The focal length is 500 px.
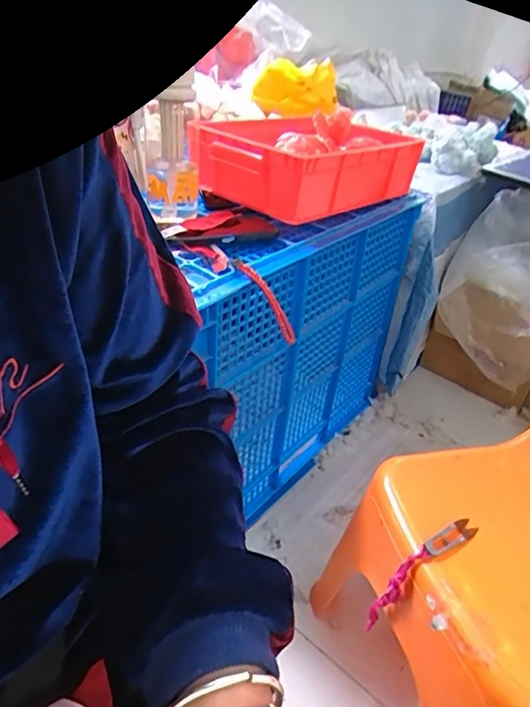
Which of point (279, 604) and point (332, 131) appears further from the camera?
point (332, 131)

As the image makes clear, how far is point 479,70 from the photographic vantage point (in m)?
2.369

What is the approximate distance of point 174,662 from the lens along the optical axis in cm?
23.0

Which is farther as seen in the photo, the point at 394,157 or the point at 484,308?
the point at 484,308

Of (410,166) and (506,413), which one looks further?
(506,413)

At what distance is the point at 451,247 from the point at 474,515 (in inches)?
25.34

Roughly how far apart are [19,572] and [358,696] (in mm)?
649

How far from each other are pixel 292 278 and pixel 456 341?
2.018ft

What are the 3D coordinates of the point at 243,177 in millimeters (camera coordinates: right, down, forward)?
(-32, -257, 734)

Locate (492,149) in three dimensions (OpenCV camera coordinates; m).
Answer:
(0.488, -0.437, 1.081)

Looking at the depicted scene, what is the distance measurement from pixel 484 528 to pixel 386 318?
1.672 ft

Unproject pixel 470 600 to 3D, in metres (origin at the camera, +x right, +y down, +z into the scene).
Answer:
(0.208, 0.250, 0.510)

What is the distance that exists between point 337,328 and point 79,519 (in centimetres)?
67.8

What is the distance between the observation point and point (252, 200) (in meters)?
0.741

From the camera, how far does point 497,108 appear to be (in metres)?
2.175

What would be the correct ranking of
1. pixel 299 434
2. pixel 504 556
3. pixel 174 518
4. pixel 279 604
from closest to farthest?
pixel 279 604 < pixel 174 518 < pixel 504 556 < pixel 299 434

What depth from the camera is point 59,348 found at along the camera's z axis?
0.820ft

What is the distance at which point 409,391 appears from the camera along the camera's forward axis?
4.122 feet

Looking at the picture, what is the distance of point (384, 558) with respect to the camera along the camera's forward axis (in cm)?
61.2

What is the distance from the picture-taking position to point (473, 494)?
0.673 meters

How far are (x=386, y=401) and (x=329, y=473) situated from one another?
9.85 inches

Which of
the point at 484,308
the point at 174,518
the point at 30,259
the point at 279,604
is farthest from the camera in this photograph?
the point at 484,308

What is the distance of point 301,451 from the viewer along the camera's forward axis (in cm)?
107.5
